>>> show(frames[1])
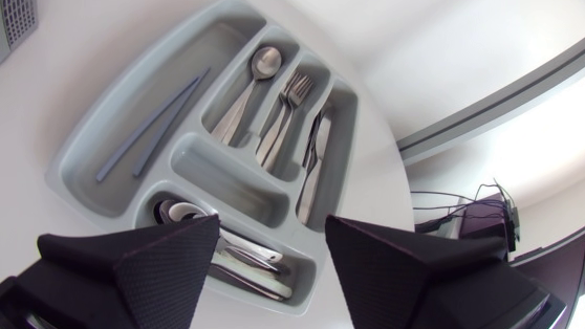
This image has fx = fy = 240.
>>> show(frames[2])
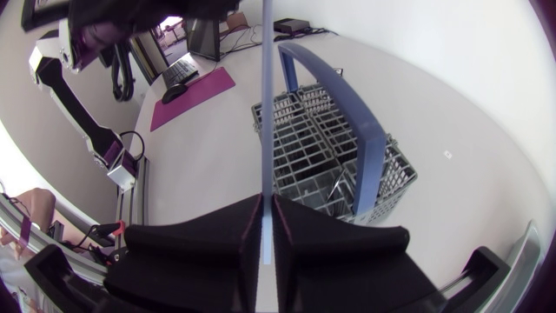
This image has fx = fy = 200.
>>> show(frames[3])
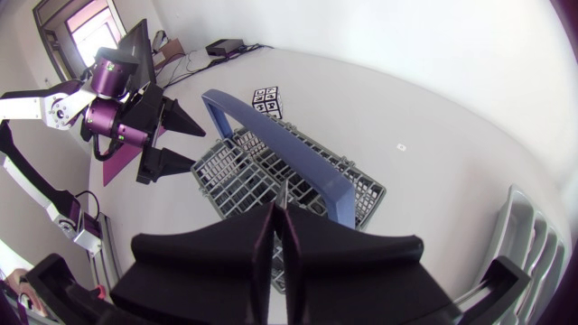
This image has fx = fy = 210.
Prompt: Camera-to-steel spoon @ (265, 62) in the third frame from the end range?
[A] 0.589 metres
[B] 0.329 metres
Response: [B]

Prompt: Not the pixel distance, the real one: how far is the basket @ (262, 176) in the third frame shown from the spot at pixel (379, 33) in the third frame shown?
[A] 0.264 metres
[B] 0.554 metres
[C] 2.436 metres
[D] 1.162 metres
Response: [B]

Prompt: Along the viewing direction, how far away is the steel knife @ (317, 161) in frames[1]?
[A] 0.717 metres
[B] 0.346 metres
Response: [B]

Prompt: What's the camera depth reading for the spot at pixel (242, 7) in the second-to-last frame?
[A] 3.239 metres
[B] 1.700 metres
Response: [B]

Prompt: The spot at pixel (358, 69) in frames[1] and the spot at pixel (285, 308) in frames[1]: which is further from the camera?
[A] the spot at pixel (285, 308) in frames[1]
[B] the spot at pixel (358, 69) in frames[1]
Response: [B]

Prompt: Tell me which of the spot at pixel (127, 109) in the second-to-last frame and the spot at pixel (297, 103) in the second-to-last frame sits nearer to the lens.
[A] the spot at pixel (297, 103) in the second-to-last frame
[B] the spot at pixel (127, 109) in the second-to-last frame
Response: [A]

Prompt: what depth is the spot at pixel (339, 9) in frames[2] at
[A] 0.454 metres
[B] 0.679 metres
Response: [B]

